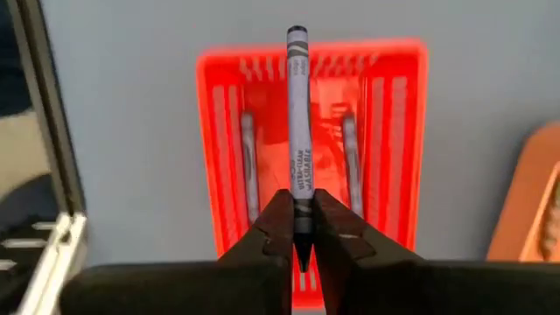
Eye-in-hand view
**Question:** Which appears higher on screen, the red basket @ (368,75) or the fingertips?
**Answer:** The red basket @ (368,75).

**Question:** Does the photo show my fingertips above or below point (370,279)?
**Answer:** Above.

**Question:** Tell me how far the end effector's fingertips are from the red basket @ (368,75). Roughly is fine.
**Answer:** About 4 in.

